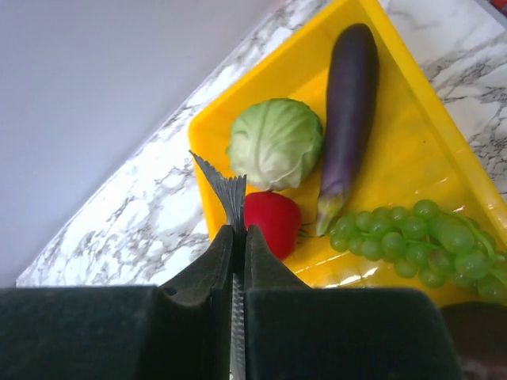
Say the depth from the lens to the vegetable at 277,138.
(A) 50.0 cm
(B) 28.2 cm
(B) 28.2 cm
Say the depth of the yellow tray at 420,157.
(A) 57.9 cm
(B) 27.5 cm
(B) 27.5 cm
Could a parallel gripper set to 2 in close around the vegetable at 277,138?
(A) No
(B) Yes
(A) No
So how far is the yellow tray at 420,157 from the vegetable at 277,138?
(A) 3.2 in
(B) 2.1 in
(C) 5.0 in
(C) 5.0 in
